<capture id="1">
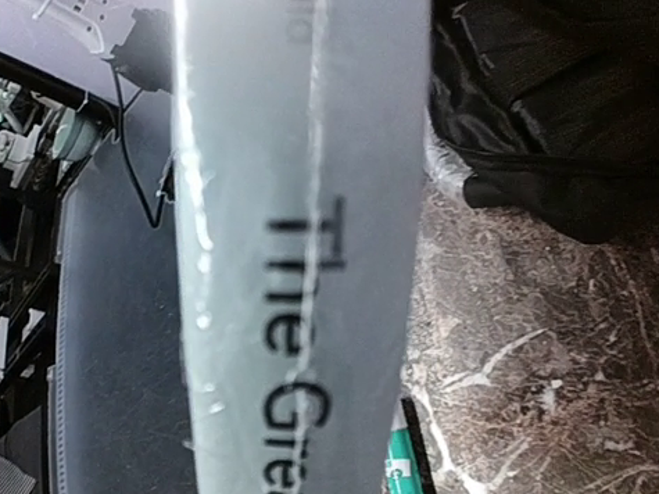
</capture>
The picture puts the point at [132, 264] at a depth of 57.5cm.
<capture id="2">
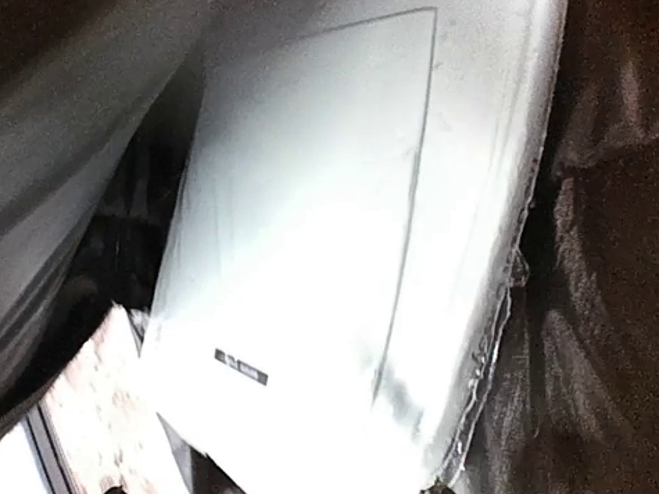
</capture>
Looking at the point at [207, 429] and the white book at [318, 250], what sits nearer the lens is the white book at [318, 250].
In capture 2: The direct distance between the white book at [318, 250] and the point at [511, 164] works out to 6.1cm.
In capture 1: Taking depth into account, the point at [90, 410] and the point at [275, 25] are 64.3cm apart.
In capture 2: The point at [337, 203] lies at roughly 13.5cm from the camera.
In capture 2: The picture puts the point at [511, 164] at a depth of 10.3cm.
